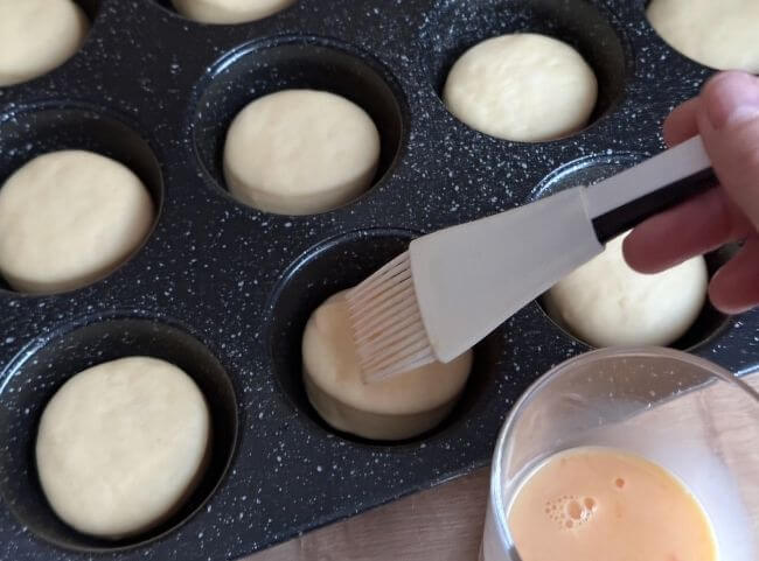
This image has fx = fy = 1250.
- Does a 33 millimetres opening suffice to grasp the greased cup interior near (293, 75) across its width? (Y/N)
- N.
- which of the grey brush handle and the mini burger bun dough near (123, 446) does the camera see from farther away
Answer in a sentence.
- Comparing the mini burger bun dough near (123, 446) and the grey brush handle, the more distant object is the mini burger bun dough.
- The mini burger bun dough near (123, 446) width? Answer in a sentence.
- The mini burger bun dough near (123, 446) has a width of 64 millimetres.
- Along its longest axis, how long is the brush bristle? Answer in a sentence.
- The maximum extent of the brush bristle is roughly 35 millimetres.
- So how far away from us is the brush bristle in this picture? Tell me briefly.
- The depth at the brush bristle is 396 millimetres.
